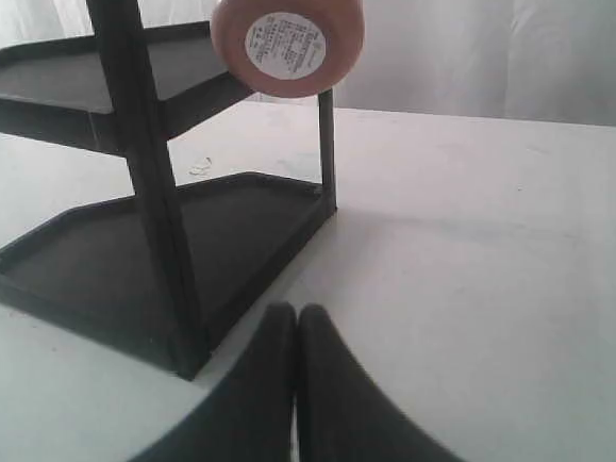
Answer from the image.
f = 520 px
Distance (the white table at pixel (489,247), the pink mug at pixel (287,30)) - 0.276 m
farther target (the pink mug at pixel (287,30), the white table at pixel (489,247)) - the white table
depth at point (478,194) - 0.542 m
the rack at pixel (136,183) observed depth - 0.277 m
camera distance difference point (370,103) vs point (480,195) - 0.311 m
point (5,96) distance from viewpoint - 0.295 m
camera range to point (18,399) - 0.343 m
